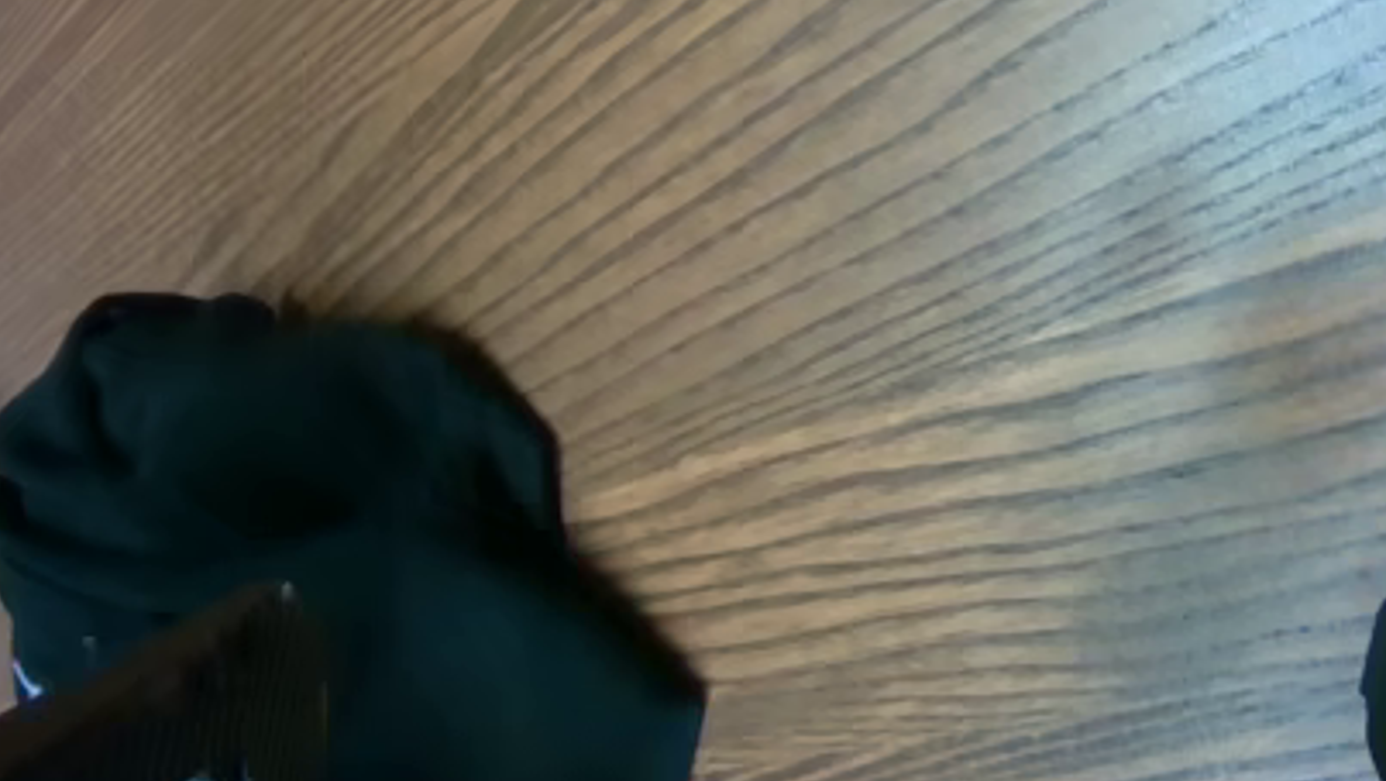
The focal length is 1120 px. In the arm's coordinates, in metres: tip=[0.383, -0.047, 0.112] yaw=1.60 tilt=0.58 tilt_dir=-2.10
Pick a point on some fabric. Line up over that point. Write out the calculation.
Fabric: at (239, 445)
Spot straight below the gripper: (1177, 356)
Gap right in the image ≈ -0.223 m
Gap up in the image ≈ -0.042 m
Image right, in the arm's axes = (cos(yaw), sin(yaw)) = (cos(1.60), sin(1.60)) = (-0.029, 1.000)
Image up, in the arm's axes = (-sin(yaw), cos(yaw)) = (-1.000, -0.029)
Move = gap right × image right + gap up × image up = -0.223 × (-0.029, 1.000) + (-0.042) × (-1.000, -0.029) = (0.048, -0.222) m
Goal = tip + move = (0.383, -0.047) + (0.048, -0.222) = (0.431, -0.269) m
Distance to move = √(0.048² + (-0.222)²) = 0.227 m
Lined up before moving (within 0.02 m)? 0.227 ≥ 0.02, so no
